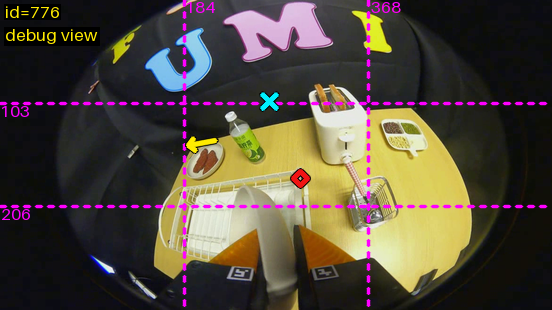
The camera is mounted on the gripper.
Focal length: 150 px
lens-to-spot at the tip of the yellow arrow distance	85 centimetres
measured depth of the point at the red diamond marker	31 centimetres
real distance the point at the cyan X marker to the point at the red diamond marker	47 centimetres
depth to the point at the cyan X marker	65 centimetres
